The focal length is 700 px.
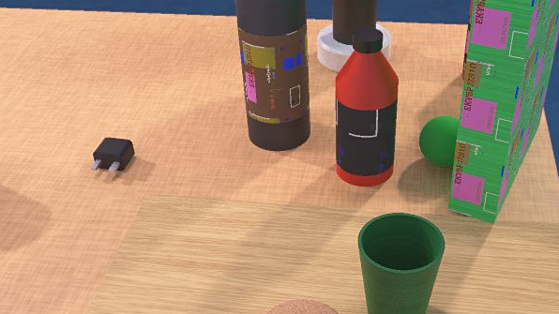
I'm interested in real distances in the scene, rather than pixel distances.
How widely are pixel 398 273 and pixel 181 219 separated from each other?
283 millimetres

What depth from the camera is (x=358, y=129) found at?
2.395 ft

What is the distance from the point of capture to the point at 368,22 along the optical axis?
94.6cm

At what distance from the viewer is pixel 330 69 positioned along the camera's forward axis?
3.220 feet

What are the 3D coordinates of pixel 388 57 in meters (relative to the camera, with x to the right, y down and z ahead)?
(0.153, -0.139, 0.982)

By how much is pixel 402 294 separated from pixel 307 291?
119 millimetres

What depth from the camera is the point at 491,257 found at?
0.675m

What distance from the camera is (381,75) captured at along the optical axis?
70.4 cm

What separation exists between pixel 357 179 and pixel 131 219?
24.6cm

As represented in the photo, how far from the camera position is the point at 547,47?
2.347ft

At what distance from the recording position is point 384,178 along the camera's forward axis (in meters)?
0.775

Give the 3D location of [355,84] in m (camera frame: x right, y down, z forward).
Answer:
(0.076, -0.072, 0.706)

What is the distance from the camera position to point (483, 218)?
2.345ft

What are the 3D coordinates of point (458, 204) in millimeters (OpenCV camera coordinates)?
(185, 49, 721)

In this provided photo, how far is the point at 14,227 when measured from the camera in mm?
753

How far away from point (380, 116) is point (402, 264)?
0.170m
